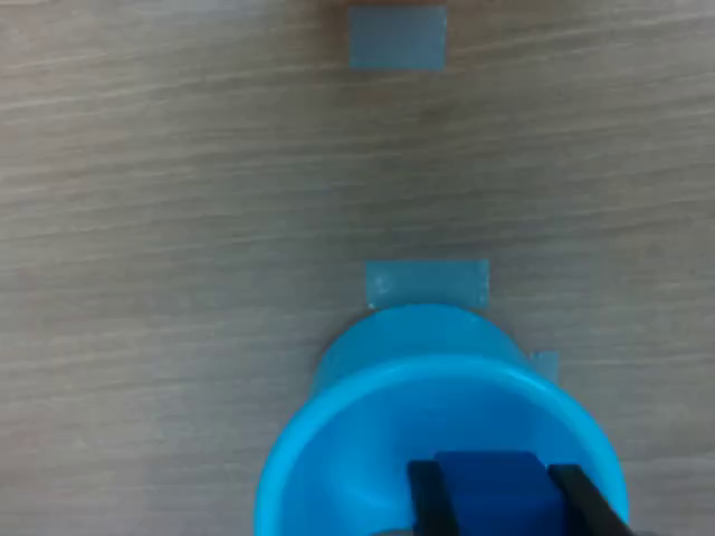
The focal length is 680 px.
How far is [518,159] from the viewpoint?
23.1 centimetres

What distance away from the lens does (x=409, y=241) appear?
24.0 cm

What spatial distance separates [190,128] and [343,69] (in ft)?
0.18

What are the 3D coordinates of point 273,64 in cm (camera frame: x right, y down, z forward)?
(-2.7, -6.8, 22.6)

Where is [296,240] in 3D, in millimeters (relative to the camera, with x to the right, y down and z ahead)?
(-21, -10, 241)

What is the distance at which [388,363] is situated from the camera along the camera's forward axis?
17.3 centimetres

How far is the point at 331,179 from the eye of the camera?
0.771 ft

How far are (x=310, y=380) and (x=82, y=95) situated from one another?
0.415ft

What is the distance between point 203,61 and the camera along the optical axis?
226mm

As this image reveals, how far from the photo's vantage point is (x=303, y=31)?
0.731 ft

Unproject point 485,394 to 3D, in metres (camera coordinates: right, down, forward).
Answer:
(0.047, 0.045, 0.247)

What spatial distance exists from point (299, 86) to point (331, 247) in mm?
56

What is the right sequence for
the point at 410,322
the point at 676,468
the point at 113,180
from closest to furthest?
the point at 410,322, the point at 113,180, the point at 676,468

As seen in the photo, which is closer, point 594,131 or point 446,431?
point 594,131

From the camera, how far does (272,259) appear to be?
24.3 cm

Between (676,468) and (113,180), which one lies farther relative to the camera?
(676,468)

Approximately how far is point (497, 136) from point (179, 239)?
0.380 feet

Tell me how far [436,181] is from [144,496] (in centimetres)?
16.6

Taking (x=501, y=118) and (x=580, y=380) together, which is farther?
(x=580, y=380)

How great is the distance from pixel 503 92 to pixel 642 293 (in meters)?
0.09

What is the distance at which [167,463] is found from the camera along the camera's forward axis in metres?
0.27

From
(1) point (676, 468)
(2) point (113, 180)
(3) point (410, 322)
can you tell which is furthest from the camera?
(1) point (676, 468)

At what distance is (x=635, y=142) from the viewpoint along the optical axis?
22.9 centimetres
